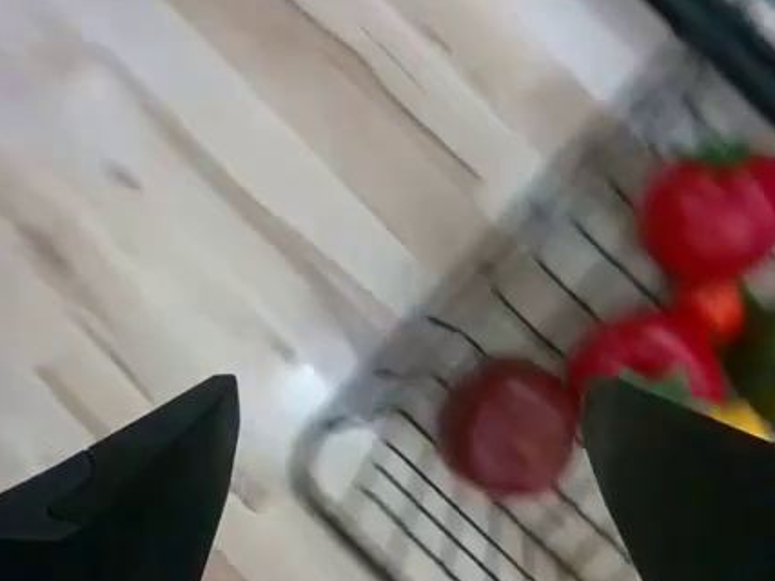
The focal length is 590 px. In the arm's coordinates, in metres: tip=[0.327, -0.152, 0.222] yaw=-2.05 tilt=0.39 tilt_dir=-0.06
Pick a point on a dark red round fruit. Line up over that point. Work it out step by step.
Dark red round fruit: at (507, 416)
Where the gripper would land: (453, 338)
Gap right in the picture ≈ 0.026 m
Gap up in the picture ≈ -0.030 m
Picture right, in the arm's axes = (cos(yaw), sin(yaw)) = (cos(-2.05), sin(-2.05)) = (-0.461, -0.887)
Picture up, in the arm's axes = (-sin(yaw), cos(yaw)) = (0.887, -0.461)
Move = gap right · picture right + gap up · picture up = 0.026 · (-0.461, -0.887) + (-0.030) · (0.887, -0.461) = (-0.039, -0.009) m
New position = tip + move = (0.327, -0.152) + (-0.039, -0.009) = (0.288, -0.161) m
Length of the move = √((-0.039)² + (-0.009)²) = 0.040 m
Lined up before the move (within 0.02 m)? 0.040 ≥ 0.02, so no
